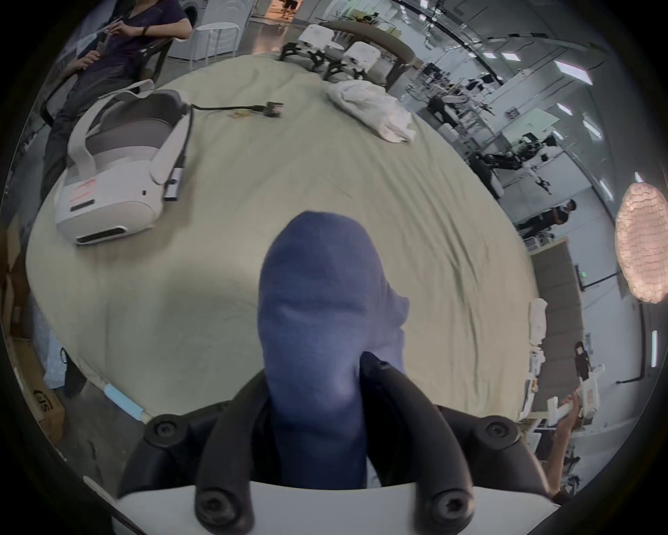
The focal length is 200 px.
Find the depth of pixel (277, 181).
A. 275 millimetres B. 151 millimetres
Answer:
A
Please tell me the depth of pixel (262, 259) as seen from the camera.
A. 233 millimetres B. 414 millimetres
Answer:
A
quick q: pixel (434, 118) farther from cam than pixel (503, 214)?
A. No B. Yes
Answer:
B
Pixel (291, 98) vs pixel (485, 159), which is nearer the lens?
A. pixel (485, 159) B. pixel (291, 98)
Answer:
B
